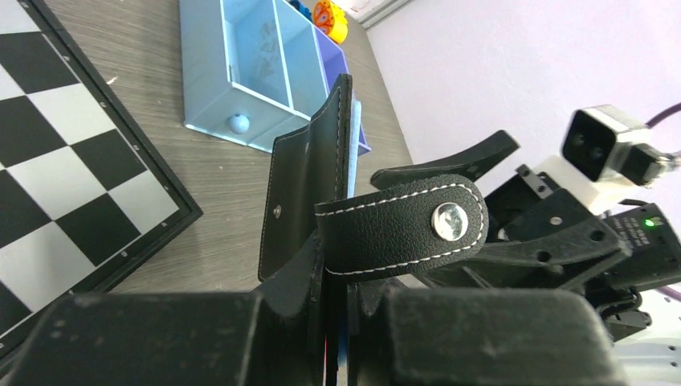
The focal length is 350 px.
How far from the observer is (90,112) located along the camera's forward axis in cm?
23.2

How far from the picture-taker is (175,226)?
0.838ft

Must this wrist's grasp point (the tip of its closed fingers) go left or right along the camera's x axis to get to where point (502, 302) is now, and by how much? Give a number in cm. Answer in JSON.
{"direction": "right", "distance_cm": 1.9}

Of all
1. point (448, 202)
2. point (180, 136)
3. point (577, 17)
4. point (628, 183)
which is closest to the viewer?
point (448, 202)

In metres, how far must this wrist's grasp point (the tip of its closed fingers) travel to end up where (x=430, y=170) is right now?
0.15

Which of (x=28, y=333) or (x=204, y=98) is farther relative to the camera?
(x=204, y=98)

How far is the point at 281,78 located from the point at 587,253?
297 millimetres

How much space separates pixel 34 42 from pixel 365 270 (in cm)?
26.8

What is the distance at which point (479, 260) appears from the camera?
20.2 cm

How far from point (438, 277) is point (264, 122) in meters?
0.22

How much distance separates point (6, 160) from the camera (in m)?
0.19

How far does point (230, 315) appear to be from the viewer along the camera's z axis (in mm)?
33

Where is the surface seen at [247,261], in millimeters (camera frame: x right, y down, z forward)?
(-87, 64, 327)

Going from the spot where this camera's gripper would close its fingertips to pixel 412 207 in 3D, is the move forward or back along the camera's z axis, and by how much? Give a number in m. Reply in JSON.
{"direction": "back", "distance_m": 0.068}

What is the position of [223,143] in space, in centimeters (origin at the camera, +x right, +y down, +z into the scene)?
(-11.9, -5.1, 35.2)

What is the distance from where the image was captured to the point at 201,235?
0.969 feet

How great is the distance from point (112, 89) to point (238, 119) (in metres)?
0.10

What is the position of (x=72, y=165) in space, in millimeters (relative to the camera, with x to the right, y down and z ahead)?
(-166, -18, 213)

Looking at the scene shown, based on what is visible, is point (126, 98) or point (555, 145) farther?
point (555, 145)

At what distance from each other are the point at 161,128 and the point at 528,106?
0.71 metres

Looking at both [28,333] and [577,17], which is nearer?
[28,333]

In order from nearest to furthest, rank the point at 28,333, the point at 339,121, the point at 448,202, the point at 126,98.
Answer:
the point at 448,202, the point at 339,121, the point at 28,333, the point at 126,98

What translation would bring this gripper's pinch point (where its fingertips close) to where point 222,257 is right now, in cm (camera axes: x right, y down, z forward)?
(-10.0, 3.8, 15.6)

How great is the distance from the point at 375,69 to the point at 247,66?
524 mm

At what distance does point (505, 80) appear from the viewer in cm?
74.6

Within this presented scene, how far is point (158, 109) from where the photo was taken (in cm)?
30.2

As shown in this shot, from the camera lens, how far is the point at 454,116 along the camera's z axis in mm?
805
